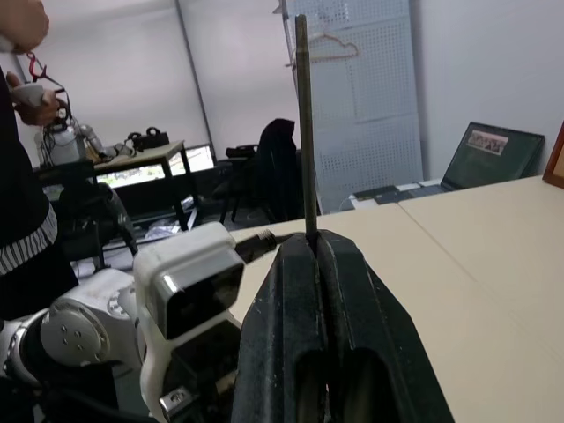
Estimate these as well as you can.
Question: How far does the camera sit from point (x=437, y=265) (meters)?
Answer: 0.480

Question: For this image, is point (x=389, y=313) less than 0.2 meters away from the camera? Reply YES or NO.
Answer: YES.

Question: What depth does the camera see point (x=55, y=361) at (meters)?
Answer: 0.255

